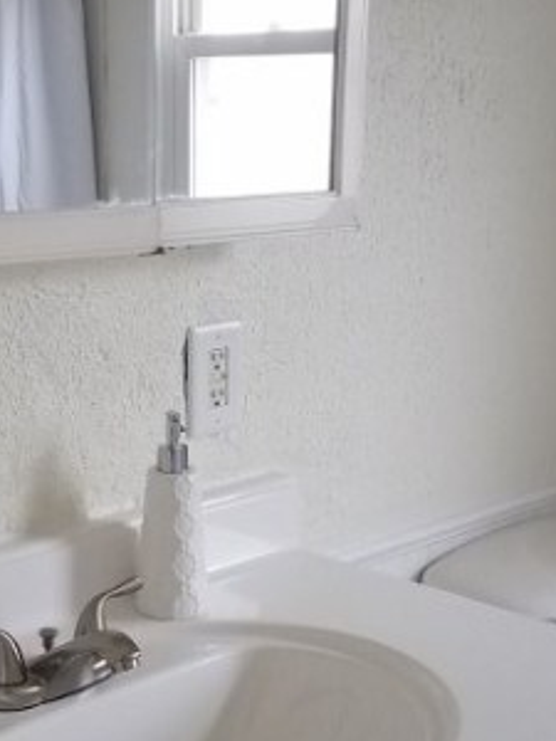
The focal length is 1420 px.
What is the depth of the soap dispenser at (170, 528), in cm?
150.2
